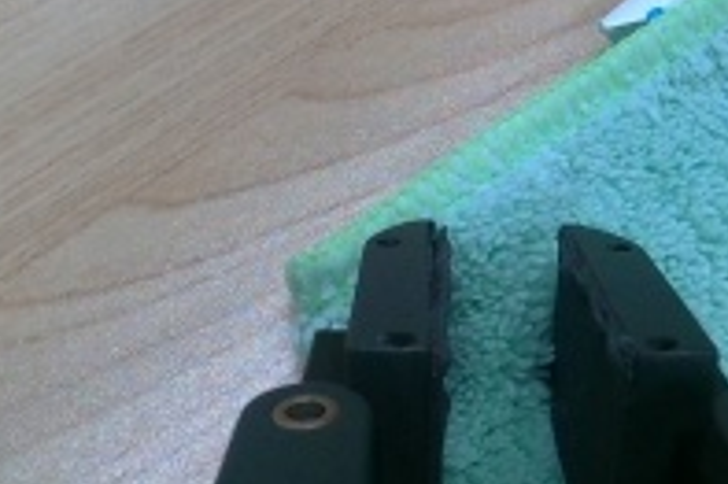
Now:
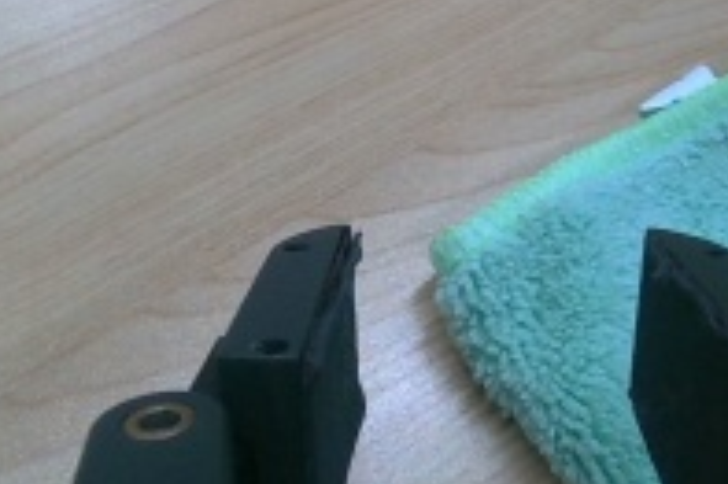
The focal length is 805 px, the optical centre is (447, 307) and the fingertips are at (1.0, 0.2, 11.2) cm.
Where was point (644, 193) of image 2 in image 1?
[590, 169]
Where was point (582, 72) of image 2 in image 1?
out of view
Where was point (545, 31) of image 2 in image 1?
out of view
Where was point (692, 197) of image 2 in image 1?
[665, 158]
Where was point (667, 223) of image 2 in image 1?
[616, 204]
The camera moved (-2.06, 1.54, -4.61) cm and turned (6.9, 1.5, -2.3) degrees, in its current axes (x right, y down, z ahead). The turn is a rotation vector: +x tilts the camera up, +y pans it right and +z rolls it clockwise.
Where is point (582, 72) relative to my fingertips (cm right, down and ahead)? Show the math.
In image 1: out of view, so can't triangulate
Depth by eye ≈ 18.8 cm
Right of the camera = (x - centre x) × depth / focal length = (582 - 447) × 18.8 / 805 = 3.2 cm
Down from the camera = (y - centre y) × depth / focal length = (72 - 307) × 18.8 / 805 = -5.5 cm
From the fingertips = (right, down, depth) - fingertips = (3.2, -5.5, 18.8) - (1.0, 0.2, 11.2) = (2.2, -5.7, 7.6) cm
Between the fingers? no
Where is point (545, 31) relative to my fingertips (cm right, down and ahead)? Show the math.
In image 1: out of view, so can't triangulate
Depth by eye ≈ 19.2 cm
Right of the camera = (x - centre x) × depth / focal length = (545 - 447) × 19.2 / 805 = 2.3 cm
Down from the camera = (y - centre y) × depth / focal length = (31 - 307) × 19.2 / 805 = -6.6 cm
From the fingertips = (right, down, depth) - fingertips = (2.3, -6.6, 19.2) - (1.0, 0.2, 11.2) = (1.3, -6.8, 8.0) cm
Between the fingers? no
